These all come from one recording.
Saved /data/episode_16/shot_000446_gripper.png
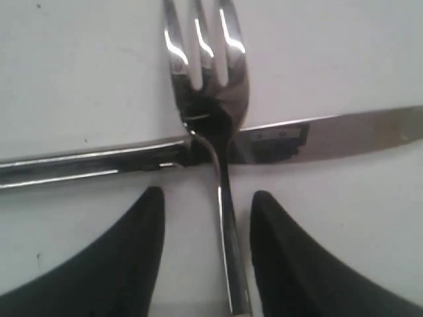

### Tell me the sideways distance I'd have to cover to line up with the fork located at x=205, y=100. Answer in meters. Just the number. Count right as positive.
-0.001

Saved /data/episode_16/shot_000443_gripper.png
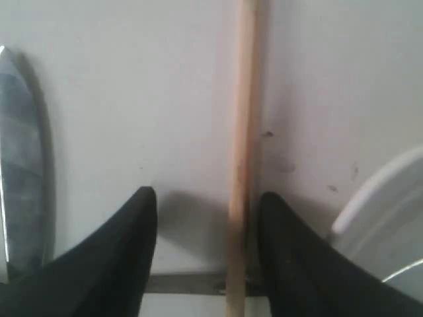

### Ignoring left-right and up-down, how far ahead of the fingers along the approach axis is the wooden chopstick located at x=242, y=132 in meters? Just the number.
0.011

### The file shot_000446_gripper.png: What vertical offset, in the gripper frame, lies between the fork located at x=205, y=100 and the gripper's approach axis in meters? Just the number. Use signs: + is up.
+0.047

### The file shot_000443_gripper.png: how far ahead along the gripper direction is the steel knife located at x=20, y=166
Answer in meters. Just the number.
0.012

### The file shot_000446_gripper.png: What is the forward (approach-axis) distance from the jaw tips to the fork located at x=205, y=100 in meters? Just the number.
0.006

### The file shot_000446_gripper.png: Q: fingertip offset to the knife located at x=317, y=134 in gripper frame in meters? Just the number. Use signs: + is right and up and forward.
[+0.039, +0.034, +0.009]

